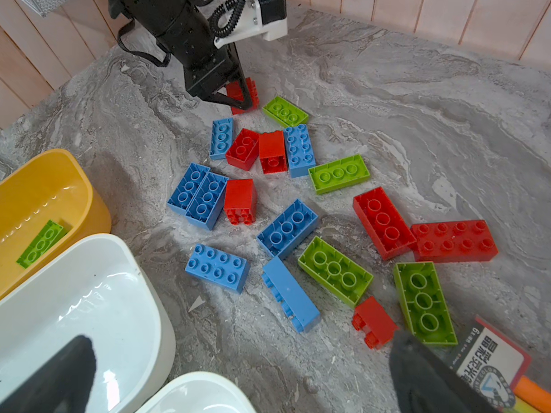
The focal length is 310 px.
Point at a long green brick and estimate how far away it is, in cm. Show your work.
Position in the image: (334, 270)
Opposite edges: (324, 286), (345, 256)
Size in the image = √((345 - 324)² + (286 - 256)²) = 37 px
Real size ≈ 3.7 cm
Depth = focal length · real size / size in the image = 310 · 3.7 / 37 = 31.0 cm
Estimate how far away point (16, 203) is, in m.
0.443
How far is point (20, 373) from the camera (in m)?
0.331
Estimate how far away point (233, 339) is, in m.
0.303
